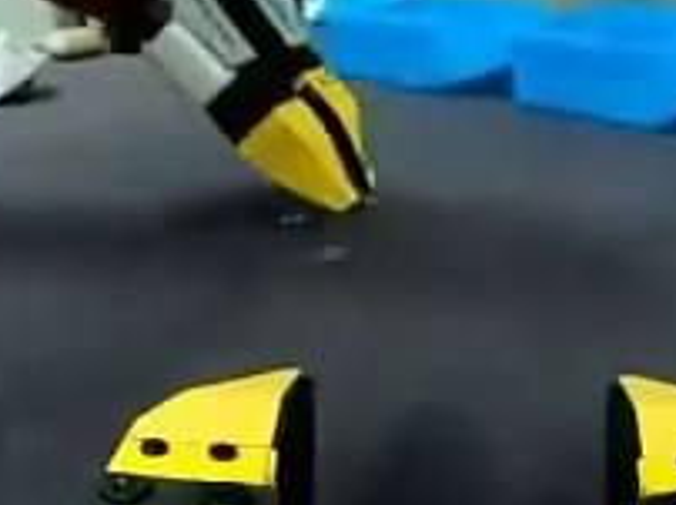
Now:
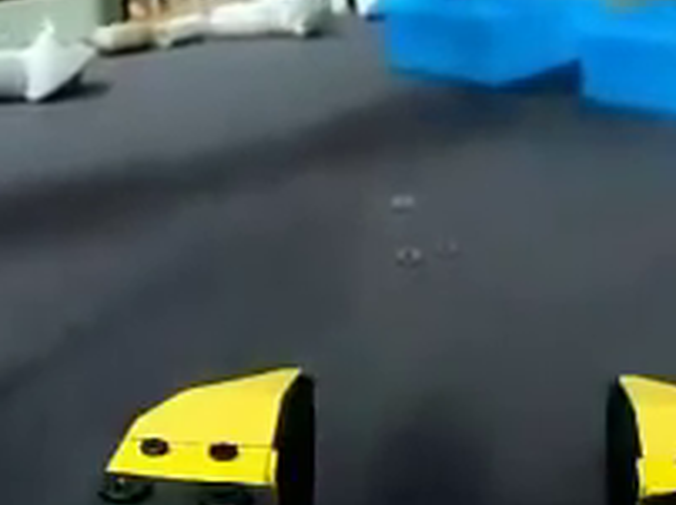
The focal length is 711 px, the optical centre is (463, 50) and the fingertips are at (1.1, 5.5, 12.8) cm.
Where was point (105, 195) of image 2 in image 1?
[59, 199]
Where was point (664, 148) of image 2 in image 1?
[596, 152]
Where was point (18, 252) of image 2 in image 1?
out of view
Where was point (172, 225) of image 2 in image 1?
[127, 230]
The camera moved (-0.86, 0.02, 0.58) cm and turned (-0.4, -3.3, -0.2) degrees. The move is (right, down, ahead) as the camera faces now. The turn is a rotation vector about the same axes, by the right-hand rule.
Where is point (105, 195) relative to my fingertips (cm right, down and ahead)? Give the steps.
Match in image 1: (59, 199)
Lens distortion: too large to triangulate
Estimated depth ≈ 31.6 cm
Right of the camera ≈ -17.8 cm
Down from the camera ≈ 7.2 cm
From the fingertips = (right, down, depth) - fingertips = (-17.8, 7.2, 31.6) - (1.1, 5.5, 12.8) = (-18.9, 1.7, 18.8) cm
Is that point where the fingertips would close? no
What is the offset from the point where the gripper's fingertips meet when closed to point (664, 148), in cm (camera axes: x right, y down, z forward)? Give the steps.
Match in image 1: (596, 152)
Lens distortion: too large to triangulate
Estimated depth ≈ 37.2 cm
Right of the camera ≈ 10.9 cm
Down from the camera ≈ 5.3 cm
From the fingertips = (right, down, depth) - fingertips = (10.9, 5.3, 37.2) - (1.1, 5.5, 12.8) = (9.8, -0.2, 24.4) cm
Is that point where the fingertips would close? no
